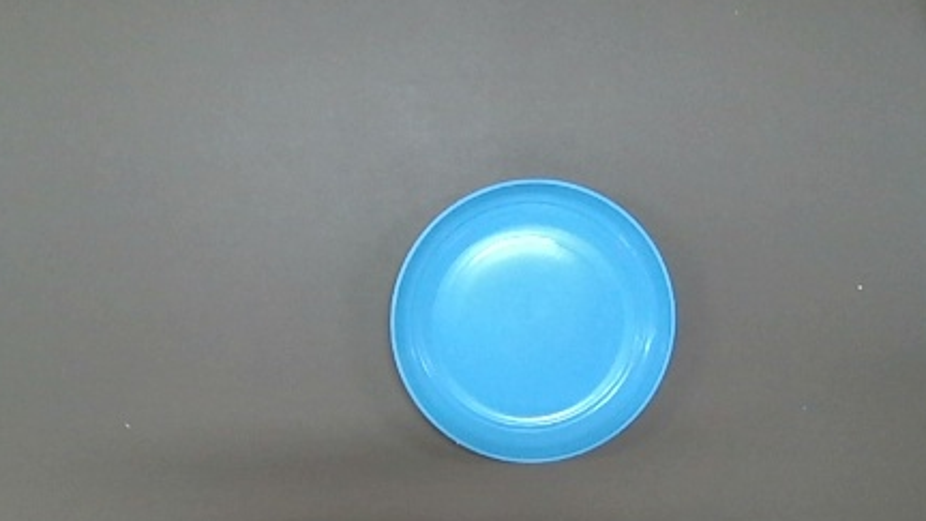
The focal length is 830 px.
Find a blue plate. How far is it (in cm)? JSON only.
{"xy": [530, 305], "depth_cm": 59.0}
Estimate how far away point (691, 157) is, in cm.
58.8
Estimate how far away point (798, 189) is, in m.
0.59
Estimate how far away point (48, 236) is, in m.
0.59
